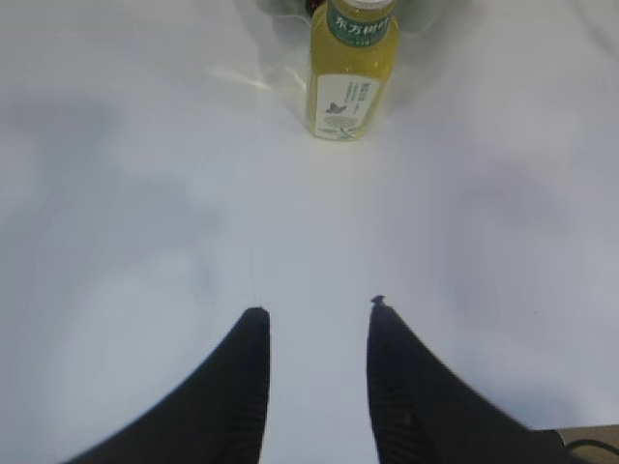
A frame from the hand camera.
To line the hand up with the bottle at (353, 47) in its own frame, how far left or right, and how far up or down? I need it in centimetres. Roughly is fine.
Move 2cm right and 6cm up.

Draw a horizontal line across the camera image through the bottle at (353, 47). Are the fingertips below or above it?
The fingertips appear below the bottle at (353, 47) in the camera image.

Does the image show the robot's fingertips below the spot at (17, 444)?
No.

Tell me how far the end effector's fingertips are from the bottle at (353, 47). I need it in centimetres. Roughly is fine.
Looks like 24cm.

